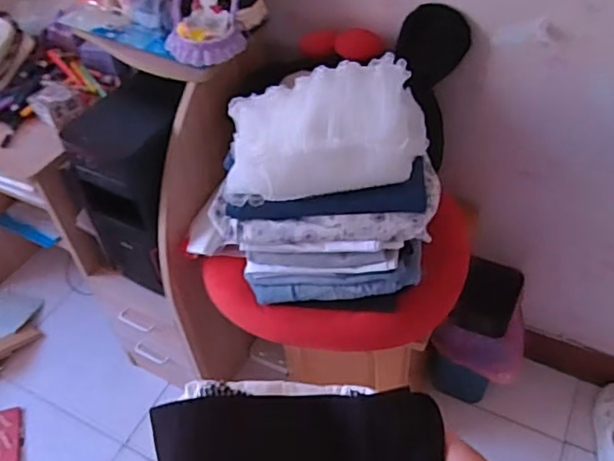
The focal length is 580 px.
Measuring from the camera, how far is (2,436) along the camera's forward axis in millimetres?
1636

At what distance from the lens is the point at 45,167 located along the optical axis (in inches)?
47.09

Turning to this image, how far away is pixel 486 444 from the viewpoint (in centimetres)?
157.0

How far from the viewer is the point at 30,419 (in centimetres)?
168.3

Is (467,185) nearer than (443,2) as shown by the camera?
No

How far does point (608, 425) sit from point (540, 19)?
1033 mm

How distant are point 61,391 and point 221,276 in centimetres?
86.3

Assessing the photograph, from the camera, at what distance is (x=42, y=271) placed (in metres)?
2.095

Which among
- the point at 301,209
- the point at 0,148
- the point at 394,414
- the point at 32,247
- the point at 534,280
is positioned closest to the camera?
the point at 394,414

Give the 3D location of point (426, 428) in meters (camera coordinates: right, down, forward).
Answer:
(0.097, 0.161, 0.476)

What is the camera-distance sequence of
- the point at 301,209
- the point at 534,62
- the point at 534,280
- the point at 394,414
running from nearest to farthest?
the point at 394,414, the point at 301,209, the point at 534,62, the point at 534,280

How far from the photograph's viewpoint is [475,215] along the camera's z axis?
1406 mm

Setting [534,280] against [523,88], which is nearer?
[523,88]

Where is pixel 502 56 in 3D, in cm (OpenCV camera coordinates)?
(37.3, -33.2, 112.3)

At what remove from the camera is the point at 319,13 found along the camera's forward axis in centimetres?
125.2

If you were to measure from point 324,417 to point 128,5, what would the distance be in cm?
102.1

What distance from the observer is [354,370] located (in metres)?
1.390

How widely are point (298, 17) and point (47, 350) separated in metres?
1.280

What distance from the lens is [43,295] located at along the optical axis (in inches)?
80.23

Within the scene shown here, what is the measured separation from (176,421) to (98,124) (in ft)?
2.676

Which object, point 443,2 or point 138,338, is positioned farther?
point 138,338

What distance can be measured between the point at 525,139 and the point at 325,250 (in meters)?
0.537

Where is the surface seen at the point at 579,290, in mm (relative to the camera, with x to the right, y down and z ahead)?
(656, 144, 1417)
